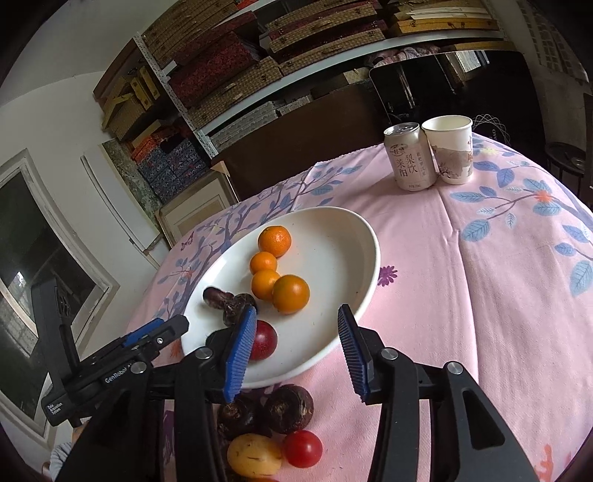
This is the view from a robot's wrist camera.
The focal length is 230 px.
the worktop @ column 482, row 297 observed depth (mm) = 140
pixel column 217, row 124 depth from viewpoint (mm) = 1022
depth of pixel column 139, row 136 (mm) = 1146
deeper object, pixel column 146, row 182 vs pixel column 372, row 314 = pixel column 146, row 182
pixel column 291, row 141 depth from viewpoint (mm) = 1023
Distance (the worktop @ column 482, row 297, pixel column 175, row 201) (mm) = 1494
